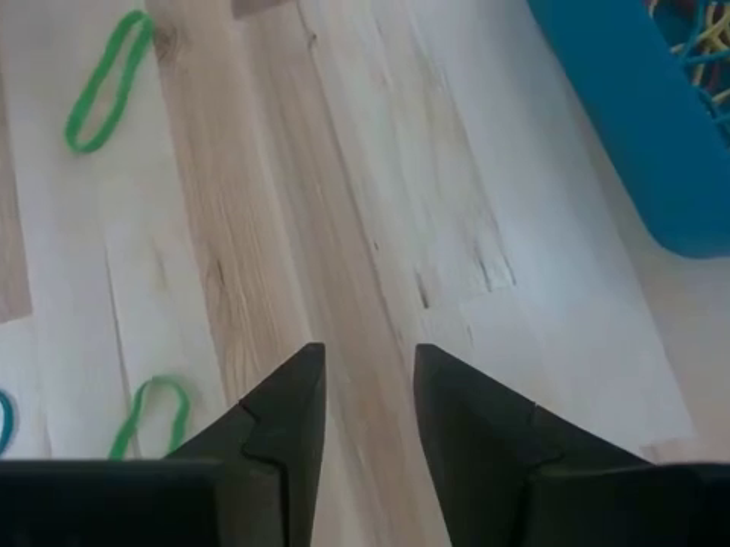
Do you think the spot at (622,116) or the spot at (332,266) is closer to the camera? Answer in a sentence.
=> Out of the spot at (622,116) and the spot at (332,266), closest to the camera is the spot at (622,116).
quick q: the spot at (402,403) under 0.094 meters from the cam? True or false?
=> False
What's the range from the camera to the spot at (447,70)? Answer in a sentence.
=> The spot at (447,70) appears at a camera distance of 0.225 meters.
Tell me the distance from the camera to the spot at (111,164). Answer in a sentence.
=> The photo places the spot at (111,164) at a depth of 0.234 meters.
The spot at (230,135) — depth? Answer in a sentence.
=> The spot at (230,135) sits 0.231 meters from the camera.
How much is the distance from the spot at (230,135) to the spot at (447,70)? Answer in a sentence.
=> A string stretched from the spot at (230,135) to the spot at (447,70) would measure 0.105 meters.
